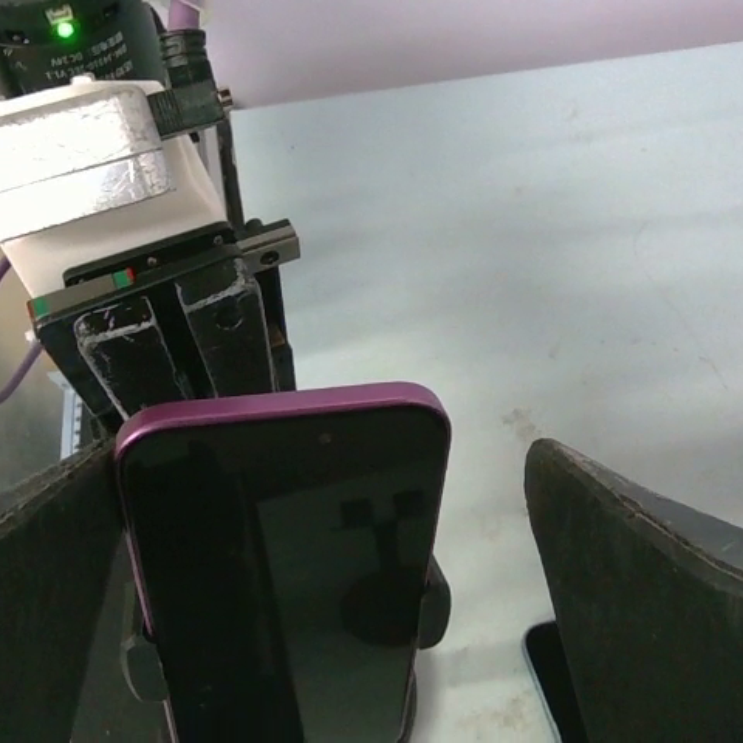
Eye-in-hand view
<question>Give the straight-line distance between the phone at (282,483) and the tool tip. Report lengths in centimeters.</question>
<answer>~1.4 cm</answer>
